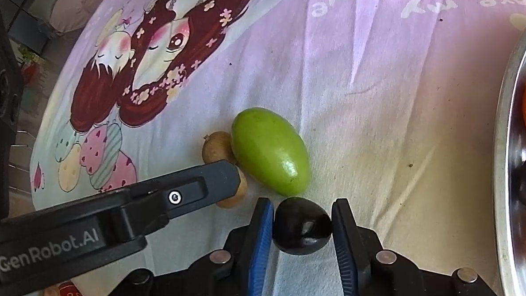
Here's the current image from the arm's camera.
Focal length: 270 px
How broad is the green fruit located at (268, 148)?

3.4 centimeters

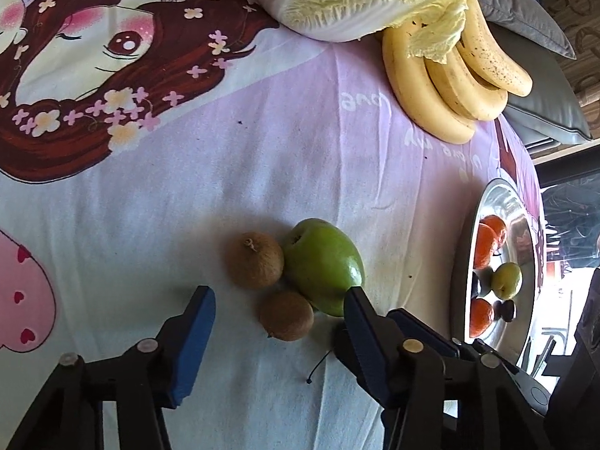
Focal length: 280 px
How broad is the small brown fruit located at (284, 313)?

2.3 centimeters

